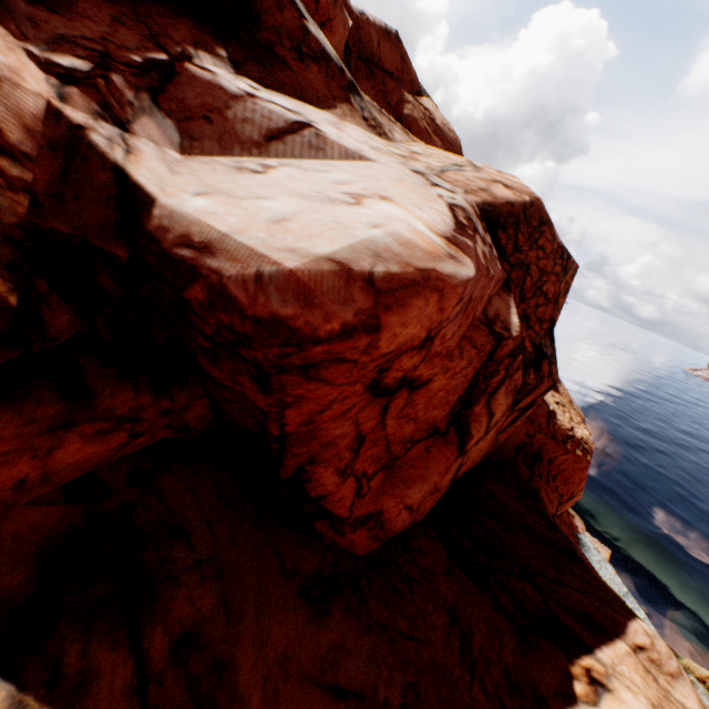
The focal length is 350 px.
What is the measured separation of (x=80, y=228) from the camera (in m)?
4.67

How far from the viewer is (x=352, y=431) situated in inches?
237

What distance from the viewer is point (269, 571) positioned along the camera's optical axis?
570 centimetres

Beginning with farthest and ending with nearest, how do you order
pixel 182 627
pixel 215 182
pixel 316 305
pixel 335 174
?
1. pixel 335 174
2. pixel 215 182
3. pixel 182 627
4. pixel 316 305

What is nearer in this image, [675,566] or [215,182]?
[215,182]

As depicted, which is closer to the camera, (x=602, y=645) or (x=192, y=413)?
(x=192, y=413)

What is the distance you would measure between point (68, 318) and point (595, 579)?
39.9 ft

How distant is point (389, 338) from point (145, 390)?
3.22m

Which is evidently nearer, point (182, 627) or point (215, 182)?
point (182, 627)

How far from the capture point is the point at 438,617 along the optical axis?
6.54 metres

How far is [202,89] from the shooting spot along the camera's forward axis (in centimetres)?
676

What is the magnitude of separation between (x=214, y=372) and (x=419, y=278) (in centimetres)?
300

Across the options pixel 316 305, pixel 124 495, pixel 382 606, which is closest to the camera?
pixel 316 305

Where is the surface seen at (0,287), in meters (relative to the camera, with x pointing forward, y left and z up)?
(3.73, 3.73, 0.71)

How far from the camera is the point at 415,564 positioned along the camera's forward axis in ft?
23.5

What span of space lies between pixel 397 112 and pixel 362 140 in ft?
42.0

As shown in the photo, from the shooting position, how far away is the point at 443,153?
1213 centimetres

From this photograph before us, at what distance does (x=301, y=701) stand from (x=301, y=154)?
912cm

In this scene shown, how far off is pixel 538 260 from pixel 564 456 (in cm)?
1006

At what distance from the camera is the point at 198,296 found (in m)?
4.18

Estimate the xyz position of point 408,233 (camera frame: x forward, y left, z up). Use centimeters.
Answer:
(485, -73, 166)

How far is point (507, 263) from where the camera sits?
29.8ft

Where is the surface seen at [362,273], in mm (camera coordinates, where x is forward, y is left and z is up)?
(4211, -99, 967)
